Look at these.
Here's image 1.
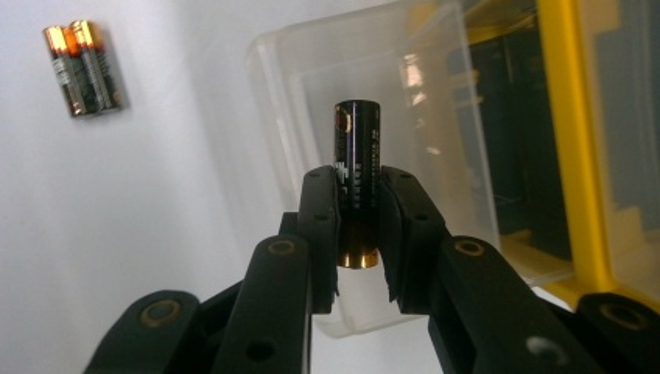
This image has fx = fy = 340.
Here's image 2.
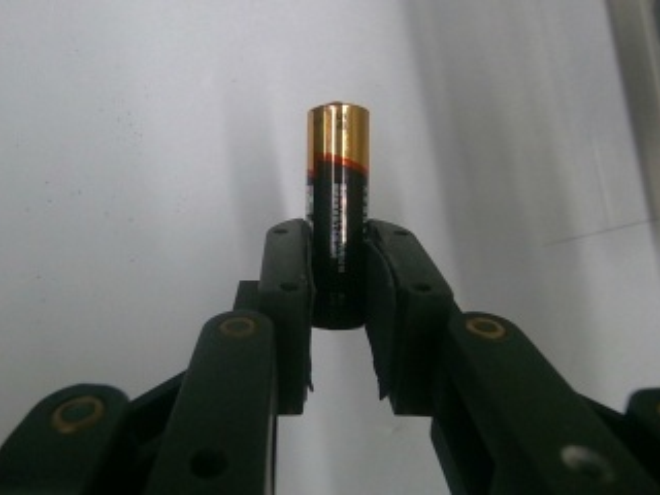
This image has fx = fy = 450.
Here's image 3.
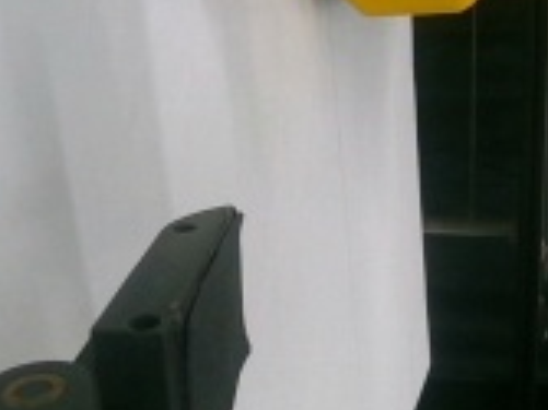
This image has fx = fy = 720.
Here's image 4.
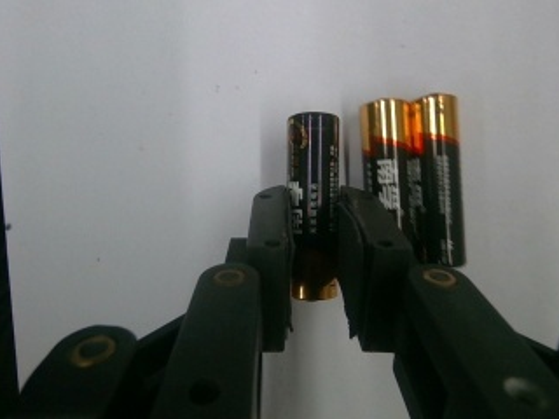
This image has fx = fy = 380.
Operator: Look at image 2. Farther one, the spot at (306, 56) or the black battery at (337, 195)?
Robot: My answer is the spot at (306, 56).
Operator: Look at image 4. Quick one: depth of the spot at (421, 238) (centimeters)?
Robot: Depth: 10.8cm.
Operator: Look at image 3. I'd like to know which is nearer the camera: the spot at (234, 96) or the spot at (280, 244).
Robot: It's the spot at (234, 96).
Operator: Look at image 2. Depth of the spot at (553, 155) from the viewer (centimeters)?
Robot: About 15.6cm.
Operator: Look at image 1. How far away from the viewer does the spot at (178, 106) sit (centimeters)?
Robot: Roughly 21.1cm.
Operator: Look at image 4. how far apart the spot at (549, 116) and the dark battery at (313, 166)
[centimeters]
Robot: Roughly 8.4cm.
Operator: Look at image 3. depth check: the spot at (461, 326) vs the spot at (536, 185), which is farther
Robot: The spot at (461, 326) is farther.
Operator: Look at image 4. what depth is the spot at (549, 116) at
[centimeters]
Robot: It's about 11.9cm away.
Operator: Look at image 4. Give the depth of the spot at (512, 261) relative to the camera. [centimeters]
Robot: Its depth is about 12.0cm.
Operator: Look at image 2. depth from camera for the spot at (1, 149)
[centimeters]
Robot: The camera is 14.1cm from the spot at (1, 149).
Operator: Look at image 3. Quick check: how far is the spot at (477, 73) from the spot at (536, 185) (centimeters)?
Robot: Roughly 58.1cm.
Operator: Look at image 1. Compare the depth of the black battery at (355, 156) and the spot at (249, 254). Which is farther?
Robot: It's the spot at (249, 254).
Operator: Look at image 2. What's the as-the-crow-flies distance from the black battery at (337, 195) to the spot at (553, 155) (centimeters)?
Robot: About 9.8cm apart.
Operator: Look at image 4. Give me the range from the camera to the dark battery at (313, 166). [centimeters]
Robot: Maybe 9.5cm.
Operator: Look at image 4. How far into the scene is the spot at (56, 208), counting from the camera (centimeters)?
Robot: Approximately 12.0cm.
